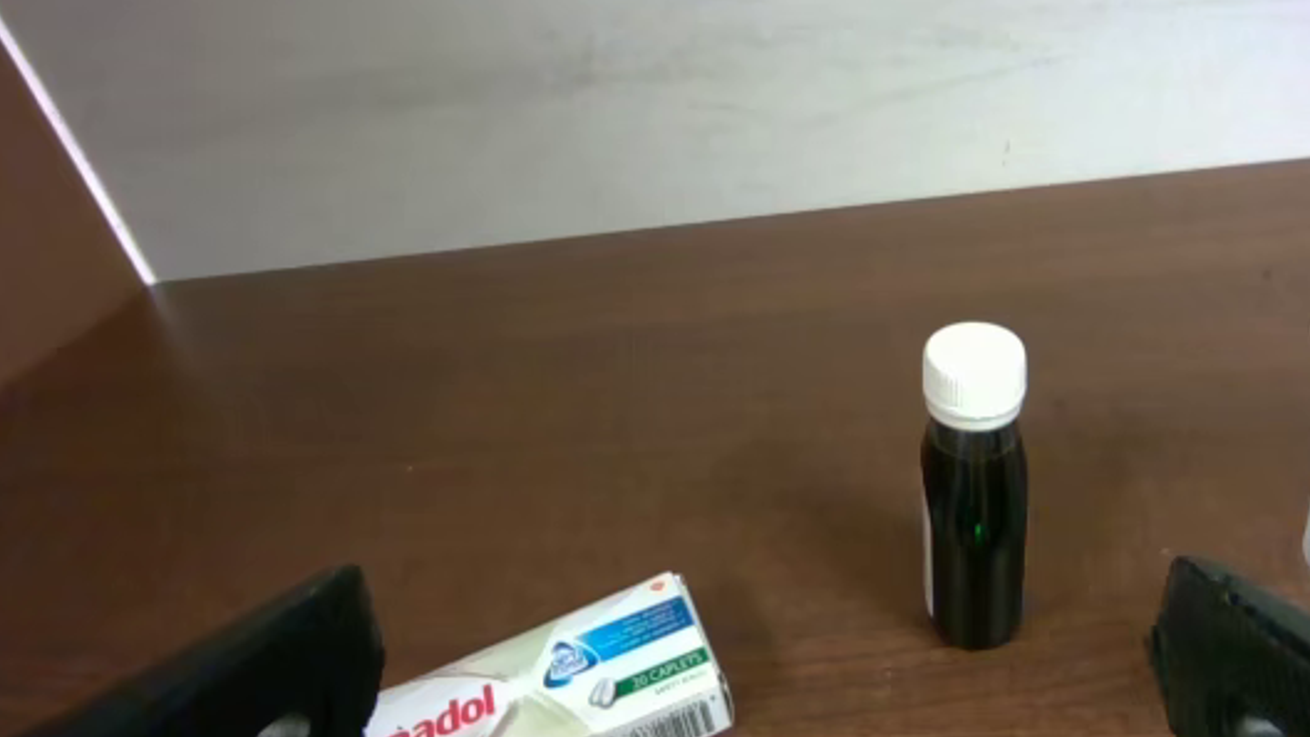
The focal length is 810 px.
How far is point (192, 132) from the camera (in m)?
0.61
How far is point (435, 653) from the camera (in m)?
0.31
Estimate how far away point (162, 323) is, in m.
0.60
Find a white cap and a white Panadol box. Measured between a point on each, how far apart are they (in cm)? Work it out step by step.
White cap: at (976, 375), depth ≈ 23.3 cm
White Panadol box: at (561, 686), depth ≈ 25.2 cm
Offset across the image ≈ 16.0 cm
Depth offset = 25.2 - 23.3 = 1.9 cm
Total distance = √(offset across the image² + depth offset²) = √(16.0² + 1.9²) = 16.1 cm
